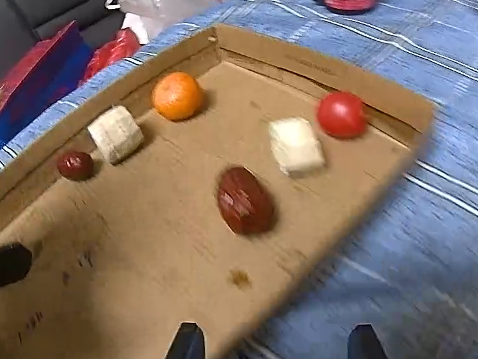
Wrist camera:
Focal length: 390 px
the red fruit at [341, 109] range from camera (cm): 22.9
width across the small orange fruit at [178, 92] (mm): 34
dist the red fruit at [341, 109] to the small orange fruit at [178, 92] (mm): 114
